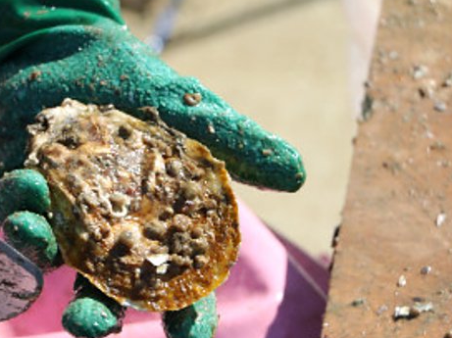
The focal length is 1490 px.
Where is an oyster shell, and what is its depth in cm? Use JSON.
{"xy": [135, 205], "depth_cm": 68.3}
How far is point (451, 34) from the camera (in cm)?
87.6
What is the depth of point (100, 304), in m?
0.659
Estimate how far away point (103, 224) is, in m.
0.673
